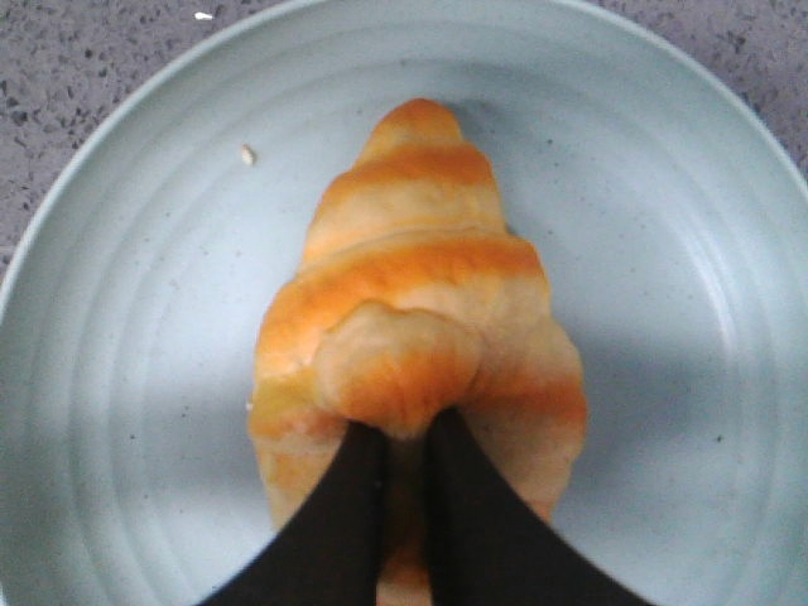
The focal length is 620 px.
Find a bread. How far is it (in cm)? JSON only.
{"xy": [410, 314], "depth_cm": 11.3}
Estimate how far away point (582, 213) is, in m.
0.169
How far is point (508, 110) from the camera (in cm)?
16.1
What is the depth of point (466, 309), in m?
0.118
